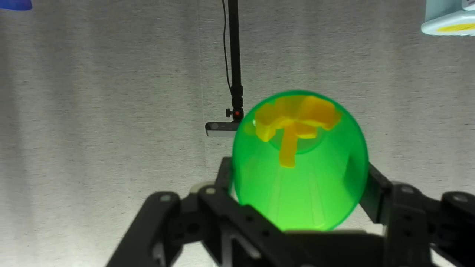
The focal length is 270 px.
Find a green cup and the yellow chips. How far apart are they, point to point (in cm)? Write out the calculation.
Green cup: at (304, 193), depth: about 16.8 cm
Yellow chips: at (297, 114), depth: about 16.1 cm
Offset across the image: about 4.8 cm
Depth offset = 16.8 - 16.1 = 0.7 cm
Straight-line distance = sqrt(offset across the image^2 + depth offset^2) = sqrt(4.8^2 + 0.7^2) = 4.9 cm
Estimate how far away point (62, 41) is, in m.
1.02
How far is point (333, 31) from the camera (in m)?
1.01
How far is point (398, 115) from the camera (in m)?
1.01
